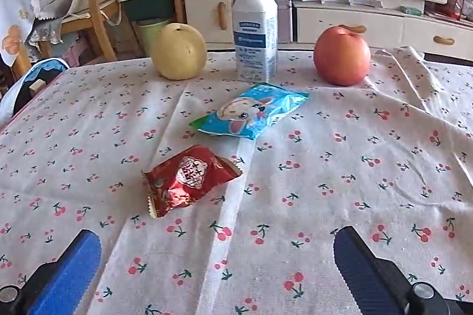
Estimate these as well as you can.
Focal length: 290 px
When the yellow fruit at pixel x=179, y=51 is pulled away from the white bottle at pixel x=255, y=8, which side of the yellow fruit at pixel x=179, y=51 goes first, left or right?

left

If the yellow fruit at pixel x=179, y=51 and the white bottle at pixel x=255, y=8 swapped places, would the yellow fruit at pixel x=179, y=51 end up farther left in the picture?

no

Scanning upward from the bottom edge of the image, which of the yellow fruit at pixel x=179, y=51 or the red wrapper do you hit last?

the yellow fruit

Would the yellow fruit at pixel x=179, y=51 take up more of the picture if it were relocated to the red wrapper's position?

yes

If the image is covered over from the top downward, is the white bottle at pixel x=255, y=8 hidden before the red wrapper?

yes

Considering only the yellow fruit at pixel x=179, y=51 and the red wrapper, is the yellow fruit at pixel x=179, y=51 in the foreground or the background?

the background

